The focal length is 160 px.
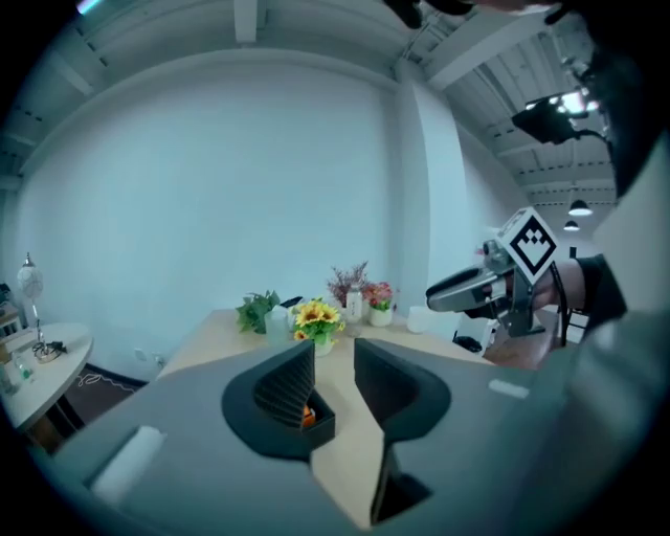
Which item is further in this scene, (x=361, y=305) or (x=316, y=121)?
(x=316, y=121)

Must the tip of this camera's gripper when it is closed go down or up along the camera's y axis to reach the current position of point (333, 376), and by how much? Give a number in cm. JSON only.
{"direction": "down", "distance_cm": 26.8}

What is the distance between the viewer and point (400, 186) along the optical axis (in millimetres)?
1112

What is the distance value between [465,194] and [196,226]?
1957 mm

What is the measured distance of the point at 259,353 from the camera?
3.24 inches

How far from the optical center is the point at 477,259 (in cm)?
118.3

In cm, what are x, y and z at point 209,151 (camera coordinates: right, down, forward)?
(-75.1, -68.5, 67.9)

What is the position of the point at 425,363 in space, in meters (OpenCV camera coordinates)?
(0.046, 0.051, 0.066)

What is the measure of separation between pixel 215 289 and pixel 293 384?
3.200ft

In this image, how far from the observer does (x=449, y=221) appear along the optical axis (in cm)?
99.1

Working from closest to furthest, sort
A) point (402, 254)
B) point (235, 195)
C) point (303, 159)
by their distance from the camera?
point (235, 195) < point (303, 159) < point (402, 254)

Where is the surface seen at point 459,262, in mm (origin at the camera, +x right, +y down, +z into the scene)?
(996, -18, 1070)

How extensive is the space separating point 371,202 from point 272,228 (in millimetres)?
677

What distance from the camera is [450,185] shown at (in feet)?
3.190

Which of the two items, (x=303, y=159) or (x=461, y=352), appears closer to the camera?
(x=461, y=352)

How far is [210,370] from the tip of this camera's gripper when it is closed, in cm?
8.6

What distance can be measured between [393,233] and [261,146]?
1072 millimetres

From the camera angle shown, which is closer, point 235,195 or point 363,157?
point 235,195

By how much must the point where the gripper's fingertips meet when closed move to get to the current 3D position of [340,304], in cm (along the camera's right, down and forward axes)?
(2.0, 11.9, 56.3)

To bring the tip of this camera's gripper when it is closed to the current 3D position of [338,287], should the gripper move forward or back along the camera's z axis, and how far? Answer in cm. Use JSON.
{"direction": "forward", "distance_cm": 55.3}

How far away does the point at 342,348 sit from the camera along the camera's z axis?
53.0 centimetres

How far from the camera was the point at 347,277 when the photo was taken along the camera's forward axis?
26.32 inches

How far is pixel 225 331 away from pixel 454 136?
216.3cm

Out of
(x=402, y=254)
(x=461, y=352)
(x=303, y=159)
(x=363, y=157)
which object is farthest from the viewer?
(x=402, y=254)

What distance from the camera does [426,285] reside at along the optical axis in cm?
97.5

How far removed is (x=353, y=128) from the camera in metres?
0.934

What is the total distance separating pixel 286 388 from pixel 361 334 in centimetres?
60.3
